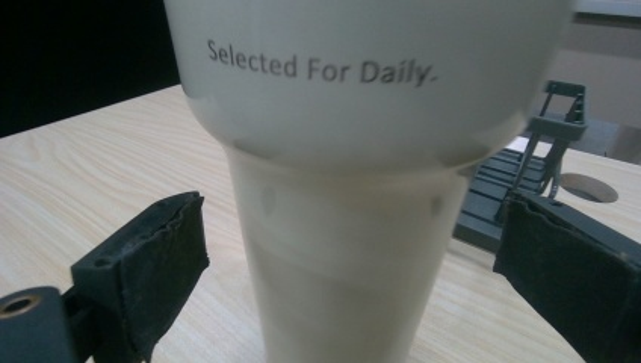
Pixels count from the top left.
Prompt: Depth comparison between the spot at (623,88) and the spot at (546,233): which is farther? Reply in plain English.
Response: Depth comparison of the spot at (623,88) and the spot at (546,233): the farther is the spot at (623,88).

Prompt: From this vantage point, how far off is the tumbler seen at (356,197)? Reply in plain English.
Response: Measured from the camera, the tumbler seen at (356,197) is 2.9 inches away.

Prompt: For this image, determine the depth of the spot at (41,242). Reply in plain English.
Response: Relative to the camera, the spot at (41,242) sits at a depth of 9.3 inches.

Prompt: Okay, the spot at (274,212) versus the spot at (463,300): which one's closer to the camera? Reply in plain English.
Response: For the spot at (274,212) versus the spot at (463,300), closer to the camera is the spot at (274,212).

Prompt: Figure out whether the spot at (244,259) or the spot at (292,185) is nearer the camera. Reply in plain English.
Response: Of the spot at (292,185) and the spot at (244,259), nearest the camera position is the spot at (292,185).

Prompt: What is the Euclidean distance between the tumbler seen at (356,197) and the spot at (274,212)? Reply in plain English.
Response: A string stretched from the tumbler seen at (356,197) to the spot at (274,212) would measure 0.9 inches.

